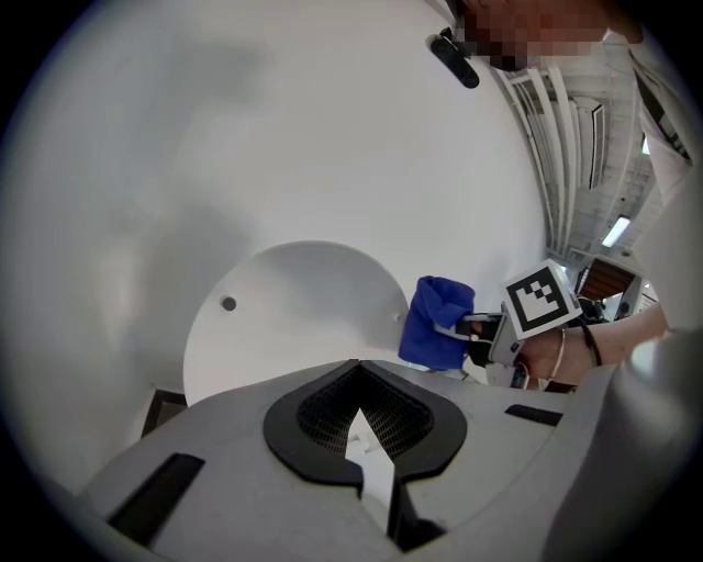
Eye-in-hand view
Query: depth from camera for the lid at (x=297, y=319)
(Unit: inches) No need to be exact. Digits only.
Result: 9
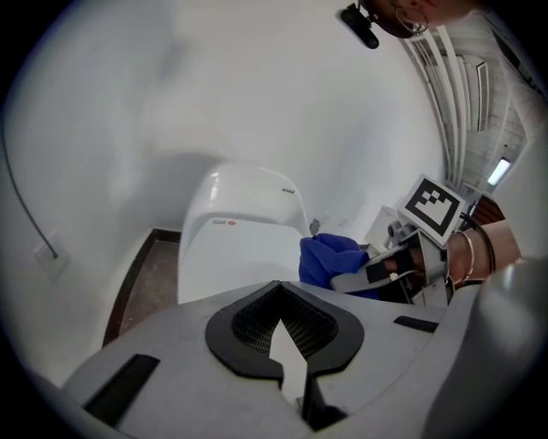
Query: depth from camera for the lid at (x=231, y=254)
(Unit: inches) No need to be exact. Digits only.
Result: 11
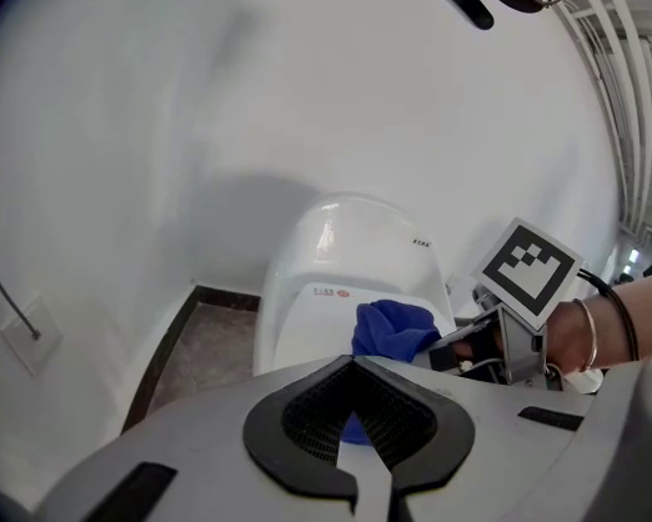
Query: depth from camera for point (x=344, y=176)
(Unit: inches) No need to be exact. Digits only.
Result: 24
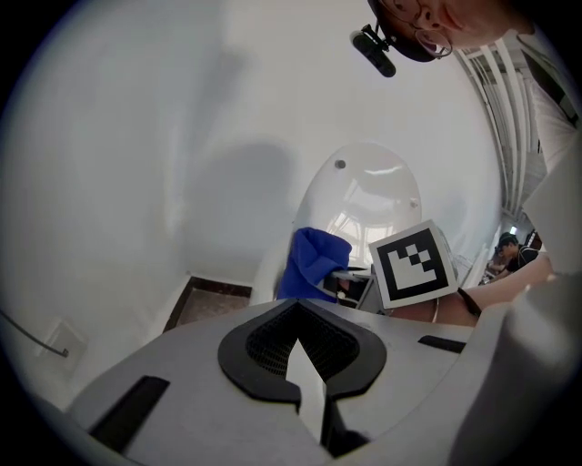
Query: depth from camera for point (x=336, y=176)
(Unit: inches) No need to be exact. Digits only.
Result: 9
